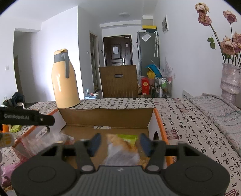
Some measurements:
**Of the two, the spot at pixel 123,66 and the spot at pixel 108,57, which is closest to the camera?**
spot at pixel 123,66

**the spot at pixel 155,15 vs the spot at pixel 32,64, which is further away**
spot at pixel 32,64

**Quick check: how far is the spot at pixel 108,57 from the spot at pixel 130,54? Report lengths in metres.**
0.93

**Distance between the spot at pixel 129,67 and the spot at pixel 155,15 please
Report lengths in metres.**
2.56

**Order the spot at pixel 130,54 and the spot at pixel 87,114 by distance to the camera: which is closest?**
spot at pixel 87,114

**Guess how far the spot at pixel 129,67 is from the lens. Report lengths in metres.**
1.12

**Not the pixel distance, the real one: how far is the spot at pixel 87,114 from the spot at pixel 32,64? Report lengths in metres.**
3.78

